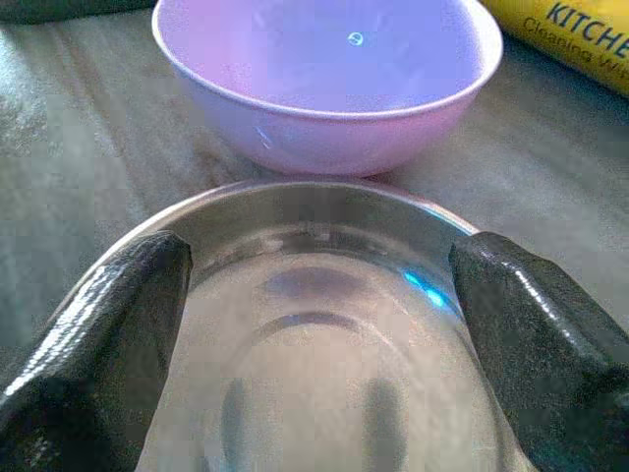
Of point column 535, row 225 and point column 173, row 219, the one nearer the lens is point column 173, row 219.
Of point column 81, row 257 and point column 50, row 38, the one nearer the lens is point column 81, row 257.
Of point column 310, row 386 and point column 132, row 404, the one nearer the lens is point column 132, row 404.
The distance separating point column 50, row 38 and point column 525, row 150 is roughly 30.2 cm.
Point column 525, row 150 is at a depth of 20.8 cm.
